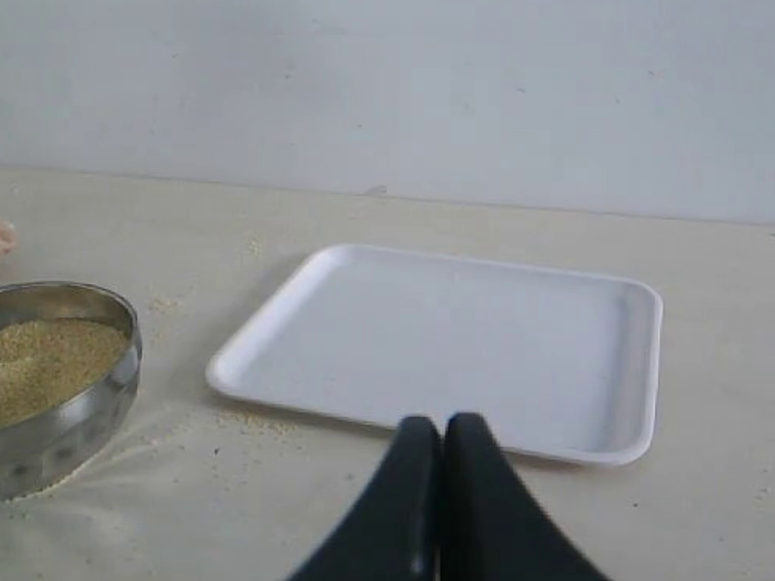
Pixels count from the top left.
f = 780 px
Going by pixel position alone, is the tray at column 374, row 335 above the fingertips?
Yes.
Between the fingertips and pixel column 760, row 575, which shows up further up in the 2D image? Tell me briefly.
In the 2D image, the fingertips appear further up.
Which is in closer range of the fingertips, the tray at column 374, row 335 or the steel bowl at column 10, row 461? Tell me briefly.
The answer is the steel bowl.
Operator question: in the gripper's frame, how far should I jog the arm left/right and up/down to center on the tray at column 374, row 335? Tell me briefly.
Move 4.3 cm to the left and 15.6 cm down.
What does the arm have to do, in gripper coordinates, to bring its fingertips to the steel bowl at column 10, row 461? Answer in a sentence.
Move 19.4 cm to the left, 13.5 cm down and 20.1 cm forward.
